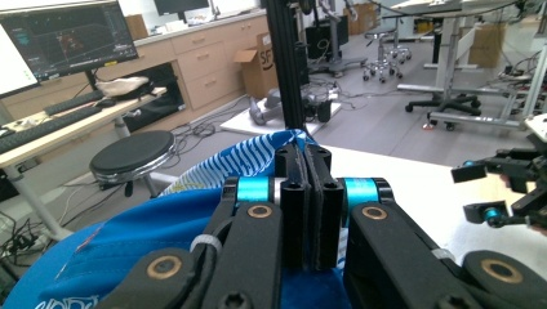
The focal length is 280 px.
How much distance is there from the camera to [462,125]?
1886 millimetres

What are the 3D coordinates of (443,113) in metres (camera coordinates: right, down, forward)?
(1.150, -0.275, 1.889)

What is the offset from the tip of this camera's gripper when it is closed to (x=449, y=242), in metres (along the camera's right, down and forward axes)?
(0.240, 0.118, 0.281)

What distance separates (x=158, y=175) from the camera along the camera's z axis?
6.225ft

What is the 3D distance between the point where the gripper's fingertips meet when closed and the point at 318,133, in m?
2.07

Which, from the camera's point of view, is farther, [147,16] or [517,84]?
[147,16]

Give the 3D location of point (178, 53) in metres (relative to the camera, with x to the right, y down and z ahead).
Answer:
(-0.882, -0.940, 2.594)

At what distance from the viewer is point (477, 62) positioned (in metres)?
2.77

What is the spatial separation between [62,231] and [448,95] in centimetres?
260.4

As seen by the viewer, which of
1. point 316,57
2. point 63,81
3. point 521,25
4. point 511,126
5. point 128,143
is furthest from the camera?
point 316,57

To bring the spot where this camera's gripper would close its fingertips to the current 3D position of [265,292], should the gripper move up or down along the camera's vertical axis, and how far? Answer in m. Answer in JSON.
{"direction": "down", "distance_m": 0.016}

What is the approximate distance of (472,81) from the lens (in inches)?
96.83

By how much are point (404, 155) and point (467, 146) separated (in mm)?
373

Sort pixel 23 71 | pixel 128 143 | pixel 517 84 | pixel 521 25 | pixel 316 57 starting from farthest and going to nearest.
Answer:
pixel 316 57 > pixel 521 25 > pixel 517 84 > pixel 23 71 > pixel 128 143

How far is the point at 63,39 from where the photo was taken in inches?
55.47

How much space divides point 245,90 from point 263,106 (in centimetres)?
80.1

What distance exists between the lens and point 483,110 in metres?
1.99

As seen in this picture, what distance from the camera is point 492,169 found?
36.6 centimetres

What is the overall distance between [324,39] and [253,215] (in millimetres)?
3855

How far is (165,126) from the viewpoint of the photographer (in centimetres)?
268.9

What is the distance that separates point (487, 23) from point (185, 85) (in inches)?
115.68

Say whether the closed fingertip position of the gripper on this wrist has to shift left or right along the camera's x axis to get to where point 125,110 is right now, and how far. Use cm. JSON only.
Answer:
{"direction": "left", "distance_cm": 72.3}

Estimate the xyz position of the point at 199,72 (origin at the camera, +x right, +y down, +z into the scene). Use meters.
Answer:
(-0.743, -0.818, 2.798)

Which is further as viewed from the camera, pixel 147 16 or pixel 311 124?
pixel 147 16

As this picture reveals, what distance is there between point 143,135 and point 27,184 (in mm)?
726

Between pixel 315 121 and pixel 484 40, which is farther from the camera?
pixel 484 40

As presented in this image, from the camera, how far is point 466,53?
2743mm
